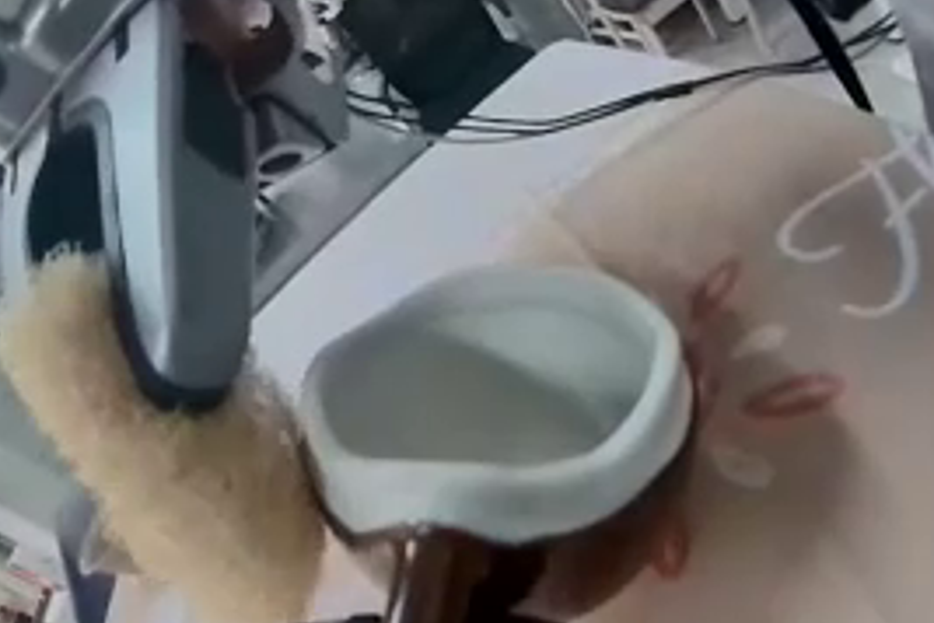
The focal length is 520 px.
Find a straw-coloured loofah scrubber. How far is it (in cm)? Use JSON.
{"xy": [204, 502], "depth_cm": 10.1}
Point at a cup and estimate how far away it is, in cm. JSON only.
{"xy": [491, 439], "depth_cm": 12.6}
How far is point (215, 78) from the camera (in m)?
0.120
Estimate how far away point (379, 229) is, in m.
0.463
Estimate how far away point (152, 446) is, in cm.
9.8
